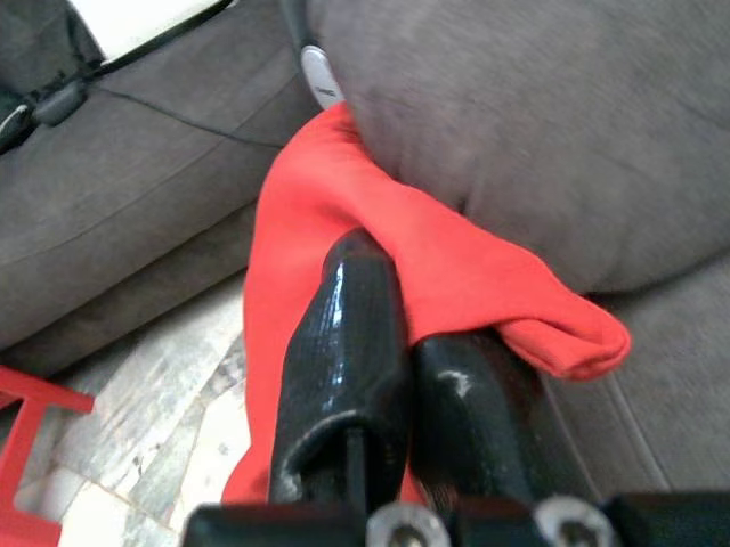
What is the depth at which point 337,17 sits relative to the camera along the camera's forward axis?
0.205m

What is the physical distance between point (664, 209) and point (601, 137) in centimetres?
3.7

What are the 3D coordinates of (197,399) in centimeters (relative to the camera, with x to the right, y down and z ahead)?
(-31.9, 25.6, 90.2)

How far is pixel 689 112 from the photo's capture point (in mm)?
154

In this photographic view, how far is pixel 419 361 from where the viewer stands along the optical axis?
0.059 metres

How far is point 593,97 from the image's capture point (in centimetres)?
15.6

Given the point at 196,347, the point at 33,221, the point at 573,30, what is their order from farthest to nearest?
the point at 196,347 → the point at 33,221 → the point at 573,30

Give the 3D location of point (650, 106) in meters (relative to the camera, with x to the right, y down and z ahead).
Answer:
(0.098, -0.055, 0.154)

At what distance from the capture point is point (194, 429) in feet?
2.815

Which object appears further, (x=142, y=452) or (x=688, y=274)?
(x=142, y=452)

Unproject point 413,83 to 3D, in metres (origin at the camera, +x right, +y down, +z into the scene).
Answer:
(0.020, -0.070, 0.174)

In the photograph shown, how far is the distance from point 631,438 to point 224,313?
95.5 cm

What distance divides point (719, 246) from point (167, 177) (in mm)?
762

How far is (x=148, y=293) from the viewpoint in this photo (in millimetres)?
932

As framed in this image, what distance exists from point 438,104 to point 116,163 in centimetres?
74.5

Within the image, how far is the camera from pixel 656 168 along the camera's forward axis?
0.523 feet

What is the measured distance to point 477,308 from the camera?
0.061 m

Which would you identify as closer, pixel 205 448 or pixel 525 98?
pixel 525 98

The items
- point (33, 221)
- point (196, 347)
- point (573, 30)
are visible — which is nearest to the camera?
point (573, 30)

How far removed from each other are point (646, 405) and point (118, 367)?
115.2cm

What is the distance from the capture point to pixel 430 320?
6.1 cm

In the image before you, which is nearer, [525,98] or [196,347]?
[525,98]
